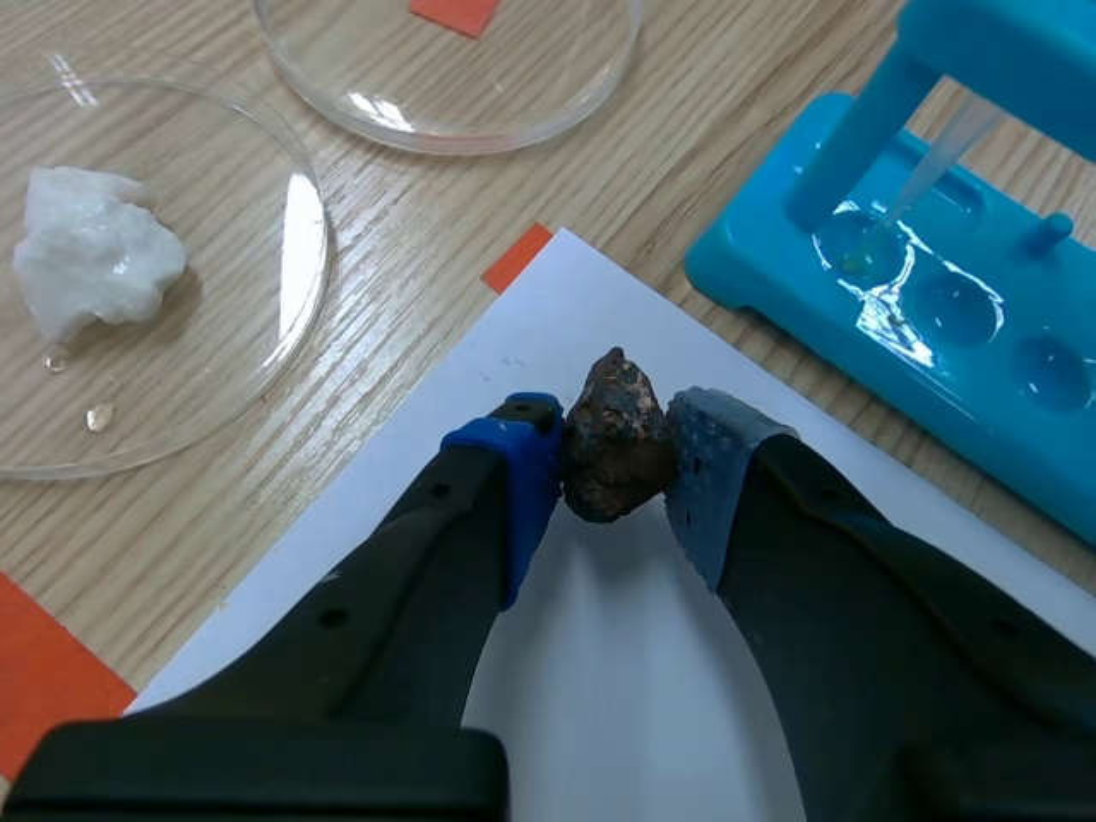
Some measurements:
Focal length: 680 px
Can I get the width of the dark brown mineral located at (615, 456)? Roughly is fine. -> 20 mm
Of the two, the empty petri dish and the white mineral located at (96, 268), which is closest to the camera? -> the white mineral
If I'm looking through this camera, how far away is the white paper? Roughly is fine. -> 116 mm
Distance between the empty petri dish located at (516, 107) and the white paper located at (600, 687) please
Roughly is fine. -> 127 mm
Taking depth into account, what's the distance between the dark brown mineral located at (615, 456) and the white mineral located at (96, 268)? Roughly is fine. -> 98 mm
